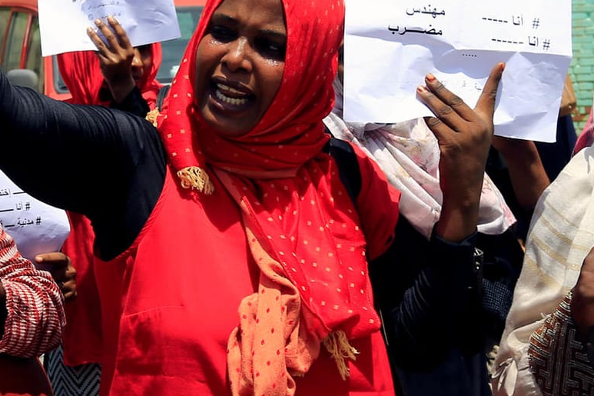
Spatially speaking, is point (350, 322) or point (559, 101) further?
point (559, 101)

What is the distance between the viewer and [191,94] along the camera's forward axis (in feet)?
8.09

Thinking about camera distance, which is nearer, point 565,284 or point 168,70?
point 565,284

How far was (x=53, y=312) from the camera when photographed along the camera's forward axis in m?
2.56

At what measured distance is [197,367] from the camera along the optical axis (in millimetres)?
2245

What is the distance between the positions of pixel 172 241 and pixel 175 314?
0.48 feet

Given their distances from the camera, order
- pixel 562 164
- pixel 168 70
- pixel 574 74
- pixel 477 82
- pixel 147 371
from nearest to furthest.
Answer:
1. pixel 147 371
2. pixel 477 82
3. pixel 562 164
4. pixel 168 70
5. pixel 574 74

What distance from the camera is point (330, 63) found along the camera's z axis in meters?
2.55

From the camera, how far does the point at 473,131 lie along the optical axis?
254 centimetres

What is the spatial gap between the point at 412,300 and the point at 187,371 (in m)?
0.59

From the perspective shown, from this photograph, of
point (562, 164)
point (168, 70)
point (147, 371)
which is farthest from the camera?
point (168, 70)

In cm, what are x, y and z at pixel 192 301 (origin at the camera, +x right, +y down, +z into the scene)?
(-19, 19, 226)

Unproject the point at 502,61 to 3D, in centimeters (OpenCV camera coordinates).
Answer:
(49, -32, 299)

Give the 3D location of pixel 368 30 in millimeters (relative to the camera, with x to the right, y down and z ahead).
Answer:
(164, -387, 2884)

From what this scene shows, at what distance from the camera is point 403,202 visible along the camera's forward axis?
2.91 m

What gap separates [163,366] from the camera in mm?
2254

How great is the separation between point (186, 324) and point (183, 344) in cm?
4

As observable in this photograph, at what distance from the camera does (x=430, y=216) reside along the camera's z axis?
2.93 metres

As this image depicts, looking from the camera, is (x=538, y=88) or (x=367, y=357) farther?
(x=538, y=88)

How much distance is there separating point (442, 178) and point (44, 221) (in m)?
1.31

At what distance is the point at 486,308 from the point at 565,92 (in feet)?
3.96

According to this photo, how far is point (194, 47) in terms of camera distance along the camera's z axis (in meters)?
2.48

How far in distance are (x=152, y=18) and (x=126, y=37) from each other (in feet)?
0.42
